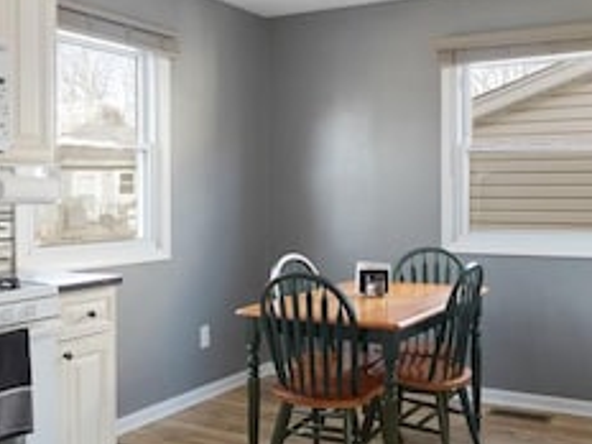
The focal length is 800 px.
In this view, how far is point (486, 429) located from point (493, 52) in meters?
2.07

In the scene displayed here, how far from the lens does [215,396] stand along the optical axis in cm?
471

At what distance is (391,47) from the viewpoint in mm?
4830

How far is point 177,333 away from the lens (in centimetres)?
449

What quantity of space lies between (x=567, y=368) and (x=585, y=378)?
10cm

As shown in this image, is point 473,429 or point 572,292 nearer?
point 473,429

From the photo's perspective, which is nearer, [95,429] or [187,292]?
[95,429]

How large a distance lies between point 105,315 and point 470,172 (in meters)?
2.42

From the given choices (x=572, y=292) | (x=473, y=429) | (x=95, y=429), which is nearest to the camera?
(x=95, y=429)

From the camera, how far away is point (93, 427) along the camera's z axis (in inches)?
121

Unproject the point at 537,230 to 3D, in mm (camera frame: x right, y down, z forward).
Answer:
(1357, 51, 4451)

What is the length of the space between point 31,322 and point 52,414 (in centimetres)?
35

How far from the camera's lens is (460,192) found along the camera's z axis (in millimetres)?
4665

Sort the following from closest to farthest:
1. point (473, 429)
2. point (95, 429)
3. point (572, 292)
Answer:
point (95, 429) < point (473, 429) < point (572, 292)

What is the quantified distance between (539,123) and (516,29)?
540mm

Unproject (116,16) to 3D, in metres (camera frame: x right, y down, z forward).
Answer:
(-0.89, -1.02, 3.99)

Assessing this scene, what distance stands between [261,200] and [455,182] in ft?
4.30

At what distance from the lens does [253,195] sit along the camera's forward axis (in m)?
5.19

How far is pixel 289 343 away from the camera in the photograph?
10.2 ft

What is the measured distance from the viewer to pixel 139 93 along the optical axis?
4.36m

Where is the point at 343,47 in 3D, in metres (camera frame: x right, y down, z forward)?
(0.30, -1.10, 5.01)

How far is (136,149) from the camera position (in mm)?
4320

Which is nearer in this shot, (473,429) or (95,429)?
(95,429)
